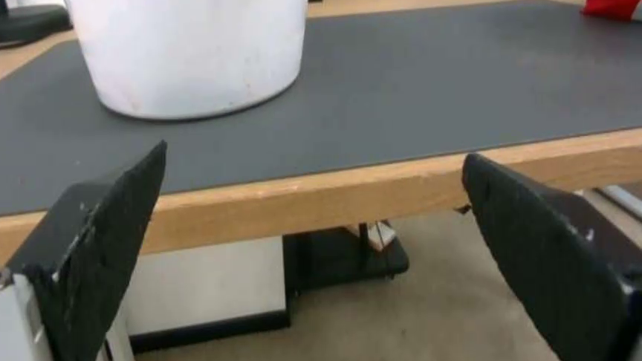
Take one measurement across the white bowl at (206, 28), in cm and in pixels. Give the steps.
True size ≈ 18.7 cm
Opposite edges: (79, 41), (305, 19)
Size in the image = √((305 − 79)² + (41 − 19)²) = 227 px
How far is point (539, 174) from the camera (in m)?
0.251
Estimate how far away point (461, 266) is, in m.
1.320
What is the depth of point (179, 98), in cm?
28.8
